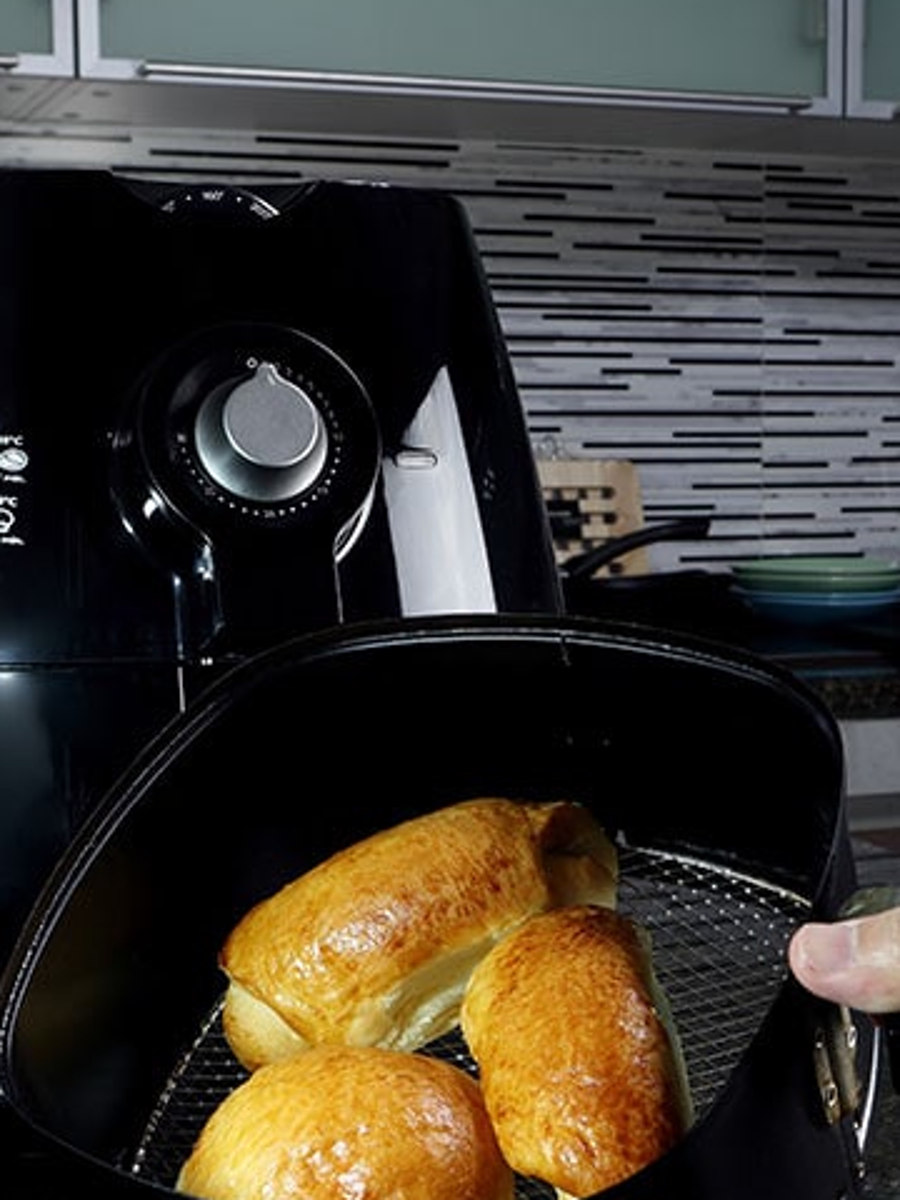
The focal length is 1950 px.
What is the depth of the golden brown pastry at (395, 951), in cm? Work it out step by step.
Endpoints: (232, 1053), (589, 814)
Physical span: about 9.3 cm
Span in pixels = sqrt((589 - 232)^2 + (1053 - 814)^2) = 430 px
Depth = focal length * physical span / span in pixels = 1950 * 9.3 / 430 = 42.2 cm
